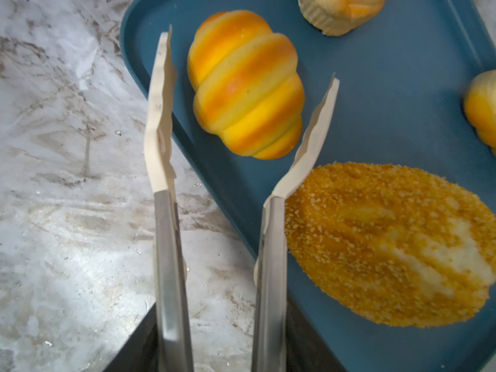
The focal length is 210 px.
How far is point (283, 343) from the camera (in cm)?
7.0
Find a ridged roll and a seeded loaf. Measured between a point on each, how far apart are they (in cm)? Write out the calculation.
Ridged roll: at (247, 84), depth ≈ 10.7 cm
Seeded loaf: at (390, 247), depth ≈ 11.1 cm
Difference in the image plane ≈ 10.9 cm
Depth difference = 11.1 − 10.7 = 0.4 cm
Distance = √(difference in the image plane² + depth difference²) = √(10.9² + 0.4²) = 10.9 cm
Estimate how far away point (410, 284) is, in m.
0.11
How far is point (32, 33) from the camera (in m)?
0.14
